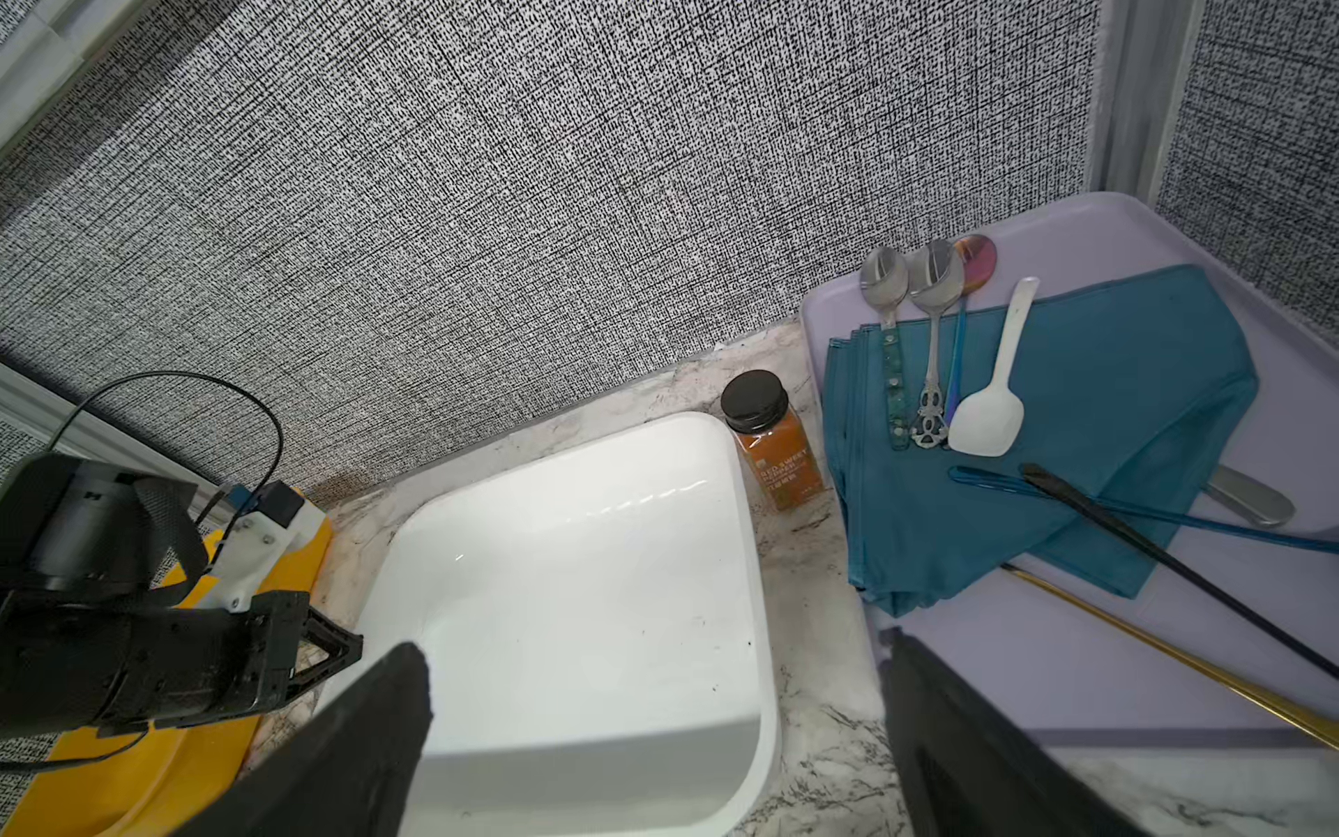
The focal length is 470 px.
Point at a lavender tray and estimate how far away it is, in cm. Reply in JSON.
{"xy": [1088, 232], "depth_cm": 39.4}
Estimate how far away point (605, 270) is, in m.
0.526
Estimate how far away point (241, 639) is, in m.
0.285
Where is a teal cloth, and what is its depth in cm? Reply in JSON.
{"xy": [1088, 406], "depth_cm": 30.3}
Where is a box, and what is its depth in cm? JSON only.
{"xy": [580, 580], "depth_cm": 37.6}
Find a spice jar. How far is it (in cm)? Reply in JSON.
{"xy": [773, 443], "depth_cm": 31.7}
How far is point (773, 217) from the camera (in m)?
0.483
